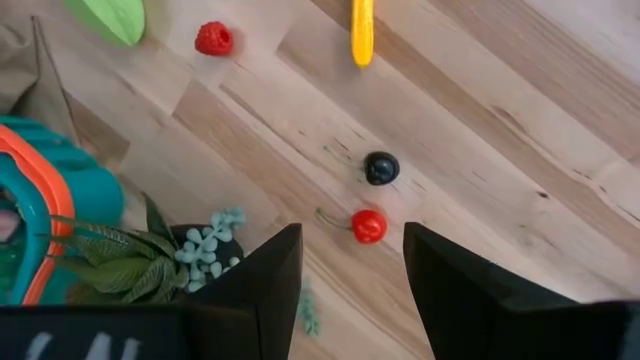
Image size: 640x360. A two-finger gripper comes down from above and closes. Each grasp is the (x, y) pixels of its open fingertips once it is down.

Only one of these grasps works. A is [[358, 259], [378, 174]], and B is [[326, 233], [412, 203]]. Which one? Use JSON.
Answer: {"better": "B", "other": "blocked"}

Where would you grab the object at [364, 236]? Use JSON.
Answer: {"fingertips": [[338, 217], [400, 229]]}

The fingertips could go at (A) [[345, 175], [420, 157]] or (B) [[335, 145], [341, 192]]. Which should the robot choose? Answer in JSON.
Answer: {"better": "A", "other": "misses"}

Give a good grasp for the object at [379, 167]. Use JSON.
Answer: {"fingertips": [[352, 162], [415, 169]]}

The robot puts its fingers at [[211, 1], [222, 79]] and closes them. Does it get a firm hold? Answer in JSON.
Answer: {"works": true}

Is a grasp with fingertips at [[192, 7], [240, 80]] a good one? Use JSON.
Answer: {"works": true}

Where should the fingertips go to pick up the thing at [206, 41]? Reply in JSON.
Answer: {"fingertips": [[211, 71], [223, 7]]}

